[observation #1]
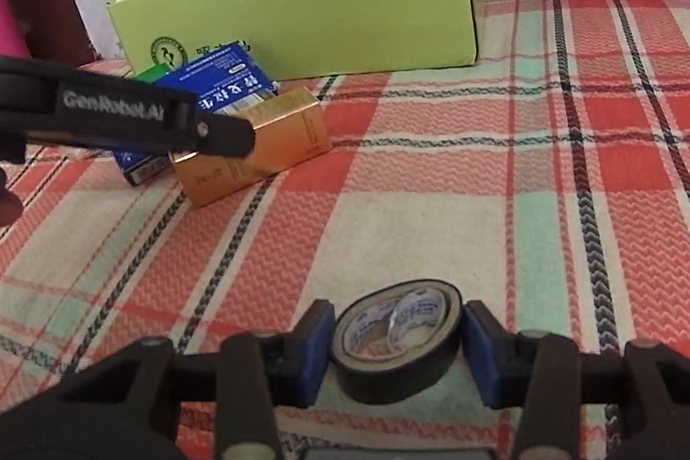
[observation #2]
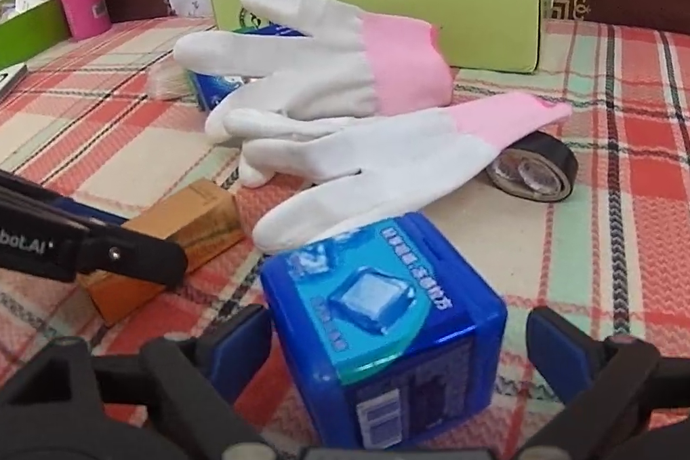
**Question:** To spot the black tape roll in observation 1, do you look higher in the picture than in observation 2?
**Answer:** no

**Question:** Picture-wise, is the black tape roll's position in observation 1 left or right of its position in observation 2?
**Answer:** left

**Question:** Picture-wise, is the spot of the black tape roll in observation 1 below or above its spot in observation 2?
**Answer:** below

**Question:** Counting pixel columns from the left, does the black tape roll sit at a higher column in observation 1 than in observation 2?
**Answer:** no

